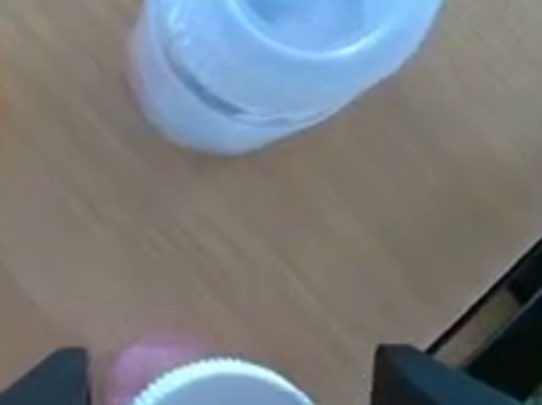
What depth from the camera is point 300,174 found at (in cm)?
16.3

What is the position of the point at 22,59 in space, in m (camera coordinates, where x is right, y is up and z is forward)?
(-0.045, 0.026, 0.151)

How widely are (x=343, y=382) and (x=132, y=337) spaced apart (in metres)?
0.040

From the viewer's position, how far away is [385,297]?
166mm

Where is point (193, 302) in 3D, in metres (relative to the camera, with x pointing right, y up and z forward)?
(-0.014, -0.018, 0.157)

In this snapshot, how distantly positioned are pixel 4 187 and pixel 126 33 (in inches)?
1.40

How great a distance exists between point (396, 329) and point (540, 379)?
0.112ft

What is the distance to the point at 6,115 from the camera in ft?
0.493

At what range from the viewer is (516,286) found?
0.571 ft

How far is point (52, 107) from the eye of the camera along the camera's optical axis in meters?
0.152

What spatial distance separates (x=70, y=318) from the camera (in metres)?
0.151

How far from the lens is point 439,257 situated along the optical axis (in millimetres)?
168

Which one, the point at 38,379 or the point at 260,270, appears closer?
the point at 38,379

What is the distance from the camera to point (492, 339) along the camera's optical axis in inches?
5.31

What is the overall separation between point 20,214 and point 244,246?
0.135 ft

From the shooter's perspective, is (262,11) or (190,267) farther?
(190,267)

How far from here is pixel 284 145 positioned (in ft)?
0.532

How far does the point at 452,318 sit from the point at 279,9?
0.087 m

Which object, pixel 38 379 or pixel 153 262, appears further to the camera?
pixel 153 262

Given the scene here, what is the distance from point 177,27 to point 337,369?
0.079 m

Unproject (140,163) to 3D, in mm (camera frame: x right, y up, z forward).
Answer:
(-24, 7, 156)
